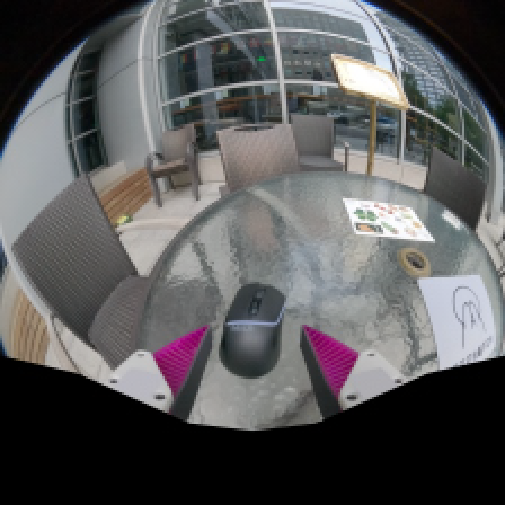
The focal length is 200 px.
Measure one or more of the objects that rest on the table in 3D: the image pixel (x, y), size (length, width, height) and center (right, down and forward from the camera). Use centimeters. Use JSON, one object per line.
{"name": "black computer mouse", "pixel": [251, 346], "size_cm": [10.5, 5.8, 3.8], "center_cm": [0.3, 8.3, 20.2]}

